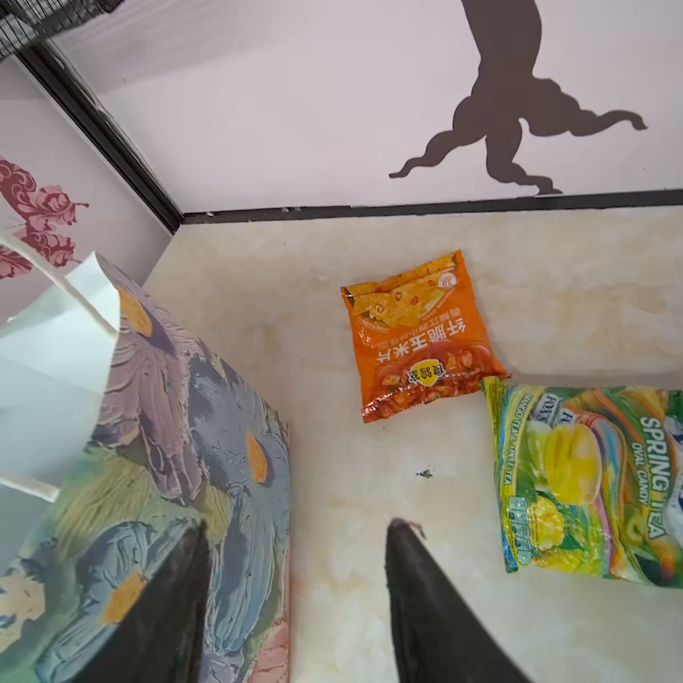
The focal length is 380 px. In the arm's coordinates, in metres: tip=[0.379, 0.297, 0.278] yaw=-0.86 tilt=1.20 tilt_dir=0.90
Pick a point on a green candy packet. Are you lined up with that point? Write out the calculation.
Green candy packet: at (620, 484)
Going straight down, the gripper lands at: (442, 619)
Gap right in the picture ≈ 0.130 m
Gap up in the picture ≈ 0.059 m
Picture right, in the arm's axes = (cos(yaw), sin(yaw)) = (cos(-0.86), sin(-0.86)) = (0.652, -0.758)
Picture up, in the arm's axes = (-sin(yaw), cos(yaw)) = (0.758, 0.652)
Move = gap right * picture right + gap up * picture up = 0.130 * (0.652, -0.758) + 0.059 * (0.758, 0.652) = (0.129, -0.060) m
Target = tip + move = (0.379, 0.297) + (0.129, -0.060) = (0.508, 0.237) m
Length of the move = sqrt(0.129^2 + (-0.060)^2) = 0.142 m
Lined up (within 0.02 m)? 0.142 >= 0.02, so no
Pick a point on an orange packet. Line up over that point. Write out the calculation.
Orange packet: at (419, 343)
Going straight down, the gripper lands at: (442, 619)
Gap right in the picture ≈ 0.032 m, ignoring height (the point only appears left of the landing spot because of the viewpoint)
Gap up in the picture ≈ 0.204 m
Picture right, in the arm's axes = (cos(yaw), sin(yaw)) = (cos(-0.86), sin(-0.86)) = (0.652, -0.758)
Picture up, in the arm's axes = (-sin(yaw), cos(yaw)) = (0.758, 0.652)
Move = gap right * picture right + gap up * picture up = 0.032 * (0.652, -0.758) + 0.204 * (0.758, 0.652) = (0.175, 0.109) m
Target = tip + move = (0.379, 0.297) + (0.175, 0.109) = (0.554, 0.406) m
Length of the move = sqrt(0.175^2 + 0.109^2) = 0.206 m
Lined up to begin with (within 0.02 m)? 0.206 >= 0.02, so no
